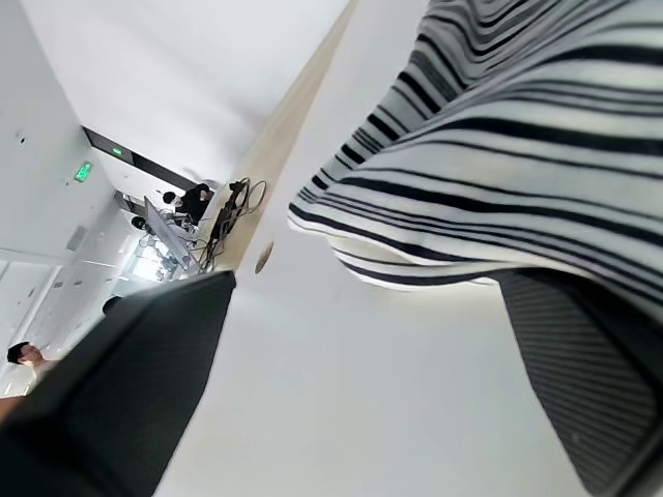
What's the depth of the spot at pixel [555, 375] in this frame? Give it in mm. No need to be exact. Leave out the unit.
Answer: 69
What's the depth of the spot at pixel [545, 444] in this frame? Give it in mm. No need to be exact. Leave out the unit.
Answer: 101
What's the depth of the spot at pixel [481, 150] in this frame? Give it in mm. No need to be exact. Leave out the unit.
Answer: 123
What's the depth of the spot at pixel [365, 138] in this frame? Give it in mm. No need to be exact. Leave out the unit.
Answer: 204
What's the depth of the spot at pixel [545, 183] in this frame? Give it in mm. No need to be exact. Leave out the unit.
Answer: 108
